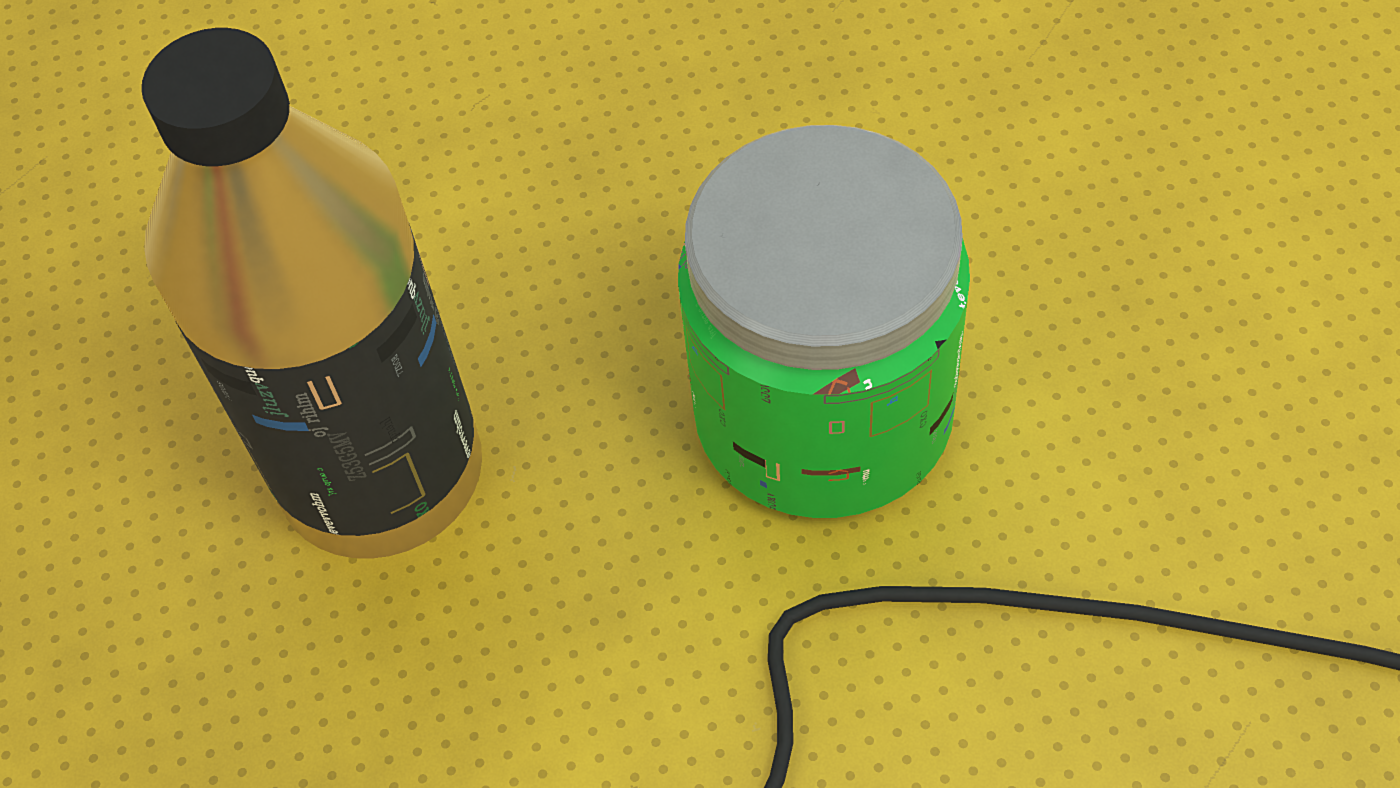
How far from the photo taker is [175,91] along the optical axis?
0.389m

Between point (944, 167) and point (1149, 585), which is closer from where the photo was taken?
point (1149, 585)

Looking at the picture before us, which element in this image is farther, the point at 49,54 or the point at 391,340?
the point at 49,54

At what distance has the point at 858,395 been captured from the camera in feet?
1.501

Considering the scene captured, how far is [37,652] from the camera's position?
513mm

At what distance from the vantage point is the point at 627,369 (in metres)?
0.553

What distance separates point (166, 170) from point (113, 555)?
161 millimetres

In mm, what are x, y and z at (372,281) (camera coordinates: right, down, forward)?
(-80, -27, 427)

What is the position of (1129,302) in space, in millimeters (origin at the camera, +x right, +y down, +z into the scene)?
(136, -29, 555)

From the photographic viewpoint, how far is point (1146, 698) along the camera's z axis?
485mm

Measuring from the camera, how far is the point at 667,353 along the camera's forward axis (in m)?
0.555

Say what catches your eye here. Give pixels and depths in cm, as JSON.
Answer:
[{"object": "jar", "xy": [824, 318], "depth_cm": 44.4}]

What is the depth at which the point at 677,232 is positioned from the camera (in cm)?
58.0

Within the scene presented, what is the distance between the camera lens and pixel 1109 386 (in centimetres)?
53.9

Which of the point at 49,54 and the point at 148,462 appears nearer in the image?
the point at 148,462

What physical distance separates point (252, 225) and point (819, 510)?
0.617 ft

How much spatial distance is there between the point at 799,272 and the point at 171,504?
0.709 feet
